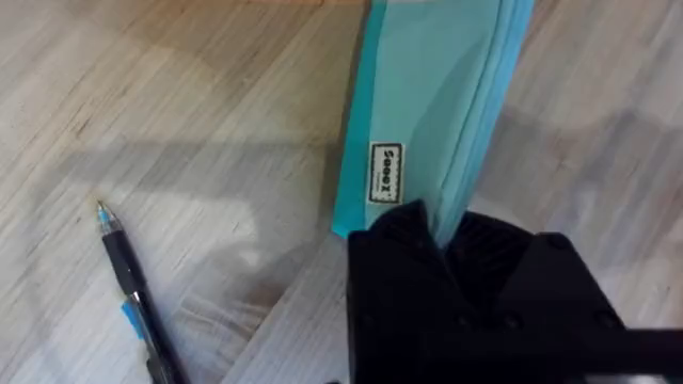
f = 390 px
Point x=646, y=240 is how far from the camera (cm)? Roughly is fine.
33 centimetres.
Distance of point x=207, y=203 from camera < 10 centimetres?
No.
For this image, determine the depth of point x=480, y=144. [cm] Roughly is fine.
18 centimetres.
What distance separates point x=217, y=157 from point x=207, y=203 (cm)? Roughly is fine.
3 centimetres.
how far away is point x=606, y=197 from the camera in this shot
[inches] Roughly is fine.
12 inches.
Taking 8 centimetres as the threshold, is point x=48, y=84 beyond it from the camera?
Yes.
